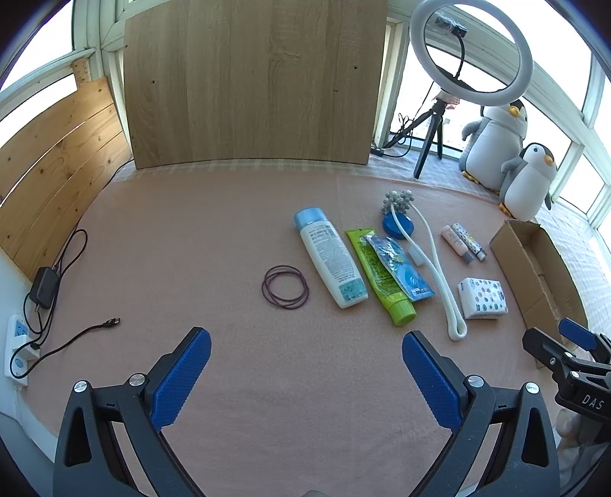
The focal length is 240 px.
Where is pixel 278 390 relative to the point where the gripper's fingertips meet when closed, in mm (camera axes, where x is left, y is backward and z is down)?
(27, -74, 91)

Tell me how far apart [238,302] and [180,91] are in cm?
43.9

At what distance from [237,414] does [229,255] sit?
195 millimetres

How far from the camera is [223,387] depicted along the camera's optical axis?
7.88 inches

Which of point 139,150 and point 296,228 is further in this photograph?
point 139,150

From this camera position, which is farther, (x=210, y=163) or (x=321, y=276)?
(x=210, y=163)

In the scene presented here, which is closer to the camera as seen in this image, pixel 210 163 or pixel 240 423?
pixel 240 423

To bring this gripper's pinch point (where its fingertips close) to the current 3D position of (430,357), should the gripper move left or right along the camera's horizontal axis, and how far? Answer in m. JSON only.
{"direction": "right", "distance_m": 0.051}

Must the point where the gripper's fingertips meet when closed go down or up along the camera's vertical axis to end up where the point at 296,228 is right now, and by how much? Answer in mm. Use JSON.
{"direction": "up", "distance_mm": 82}

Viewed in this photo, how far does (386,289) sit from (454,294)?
11.6cm

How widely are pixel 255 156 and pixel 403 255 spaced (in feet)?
1.158

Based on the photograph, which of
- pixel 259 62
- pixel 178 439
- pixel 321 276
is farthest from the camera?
pixel 259 62

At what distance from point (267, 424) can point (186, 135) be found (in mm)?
526

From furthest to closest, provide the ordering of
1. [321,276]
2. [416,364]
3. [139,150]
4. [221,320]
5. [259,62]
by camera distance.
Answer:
[139,150] > [259,62] > [321,276] > [221,320] > [416,364]

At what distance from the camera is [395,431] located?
0.585 feet

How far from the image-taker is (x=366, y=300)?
0.271 meters

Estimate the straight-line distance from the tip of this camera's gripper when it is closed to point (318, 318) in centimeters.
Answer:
12.8

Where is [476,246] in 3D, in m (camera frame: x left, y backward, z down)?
(-0.291, -0.327, -0.025)

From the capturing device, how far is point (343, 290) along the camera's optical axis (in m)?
0.256

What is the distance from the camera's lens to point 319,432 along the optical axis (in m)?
0.180

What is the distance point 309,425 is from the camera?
184 mm

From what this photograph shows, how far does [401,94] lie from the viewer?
1.448 ft

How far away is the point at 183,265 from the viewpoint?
0.285 m

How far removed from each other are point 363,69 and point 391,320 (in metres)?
0.435

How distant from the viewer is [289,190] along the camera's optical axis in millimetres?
391

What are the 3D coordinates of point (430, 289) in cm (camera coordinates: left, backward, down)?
(-15.9, -27.2, 3.6)

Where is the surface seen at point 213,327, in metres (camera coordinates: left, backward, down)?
(0.103, -0.239, 0.073)
